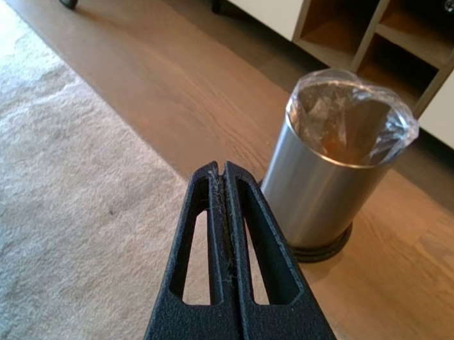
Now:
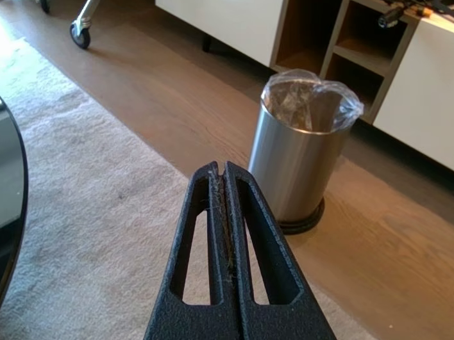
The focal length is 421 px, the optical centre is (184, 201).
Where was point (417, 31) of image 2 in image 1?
out of view
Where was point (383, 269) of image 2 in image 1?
[419, 310]
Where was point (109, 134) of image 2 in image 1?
[99, 126]
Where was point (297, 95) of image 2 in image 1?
[331, 100]
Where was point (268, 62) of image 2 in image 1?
[291, 35]
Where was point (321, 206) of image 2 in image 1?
[348, 229]
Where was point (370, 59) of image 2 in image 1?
[424, 45]
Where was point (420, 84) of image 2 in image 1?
out of view
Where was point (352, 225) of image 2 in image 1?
[383, 249]
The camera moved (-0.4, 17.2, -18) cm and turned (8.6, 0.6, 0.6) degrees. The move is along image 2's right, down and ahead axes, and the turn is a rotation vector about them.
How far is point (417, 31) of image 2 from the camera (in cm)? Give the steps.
Match in image 1: out of view, so can't triangulate
Estimated depth ≈ 94.4 cm
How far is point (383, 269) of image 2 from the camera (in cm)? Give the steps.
Match in image 1: (419, 310)
Lens distortion: small
Corrected for the turn = (419, 310) rotated by (-8.6, -0.6, -0.6) degrees = (427, 377)
Shift in y = 377 - 269 = 108 px
Pixels from centre = 377 - 201 = 176 px
Depth = (focal length × move down - pixels from centre × move ahead) / shift = (421 × 17.2 - 176 × (-18)) / 108 = (7241.2 - (-3168)) / 108 = 10409.2 / 108 = 96.4 cm
